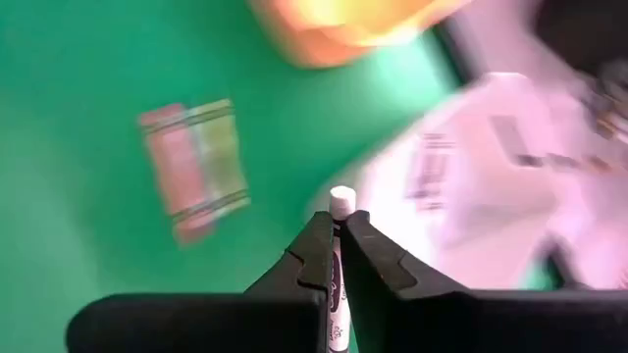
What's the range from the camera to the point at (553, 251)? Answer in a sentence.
Its depth is about 15.3 inches.
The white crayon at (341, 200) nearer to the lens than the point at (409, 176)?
yes
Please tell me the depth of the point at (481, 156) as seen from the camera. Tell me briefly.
12.7 inches.
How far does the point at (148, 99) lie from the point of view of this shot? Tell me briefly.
Roughly 8.6 inches.
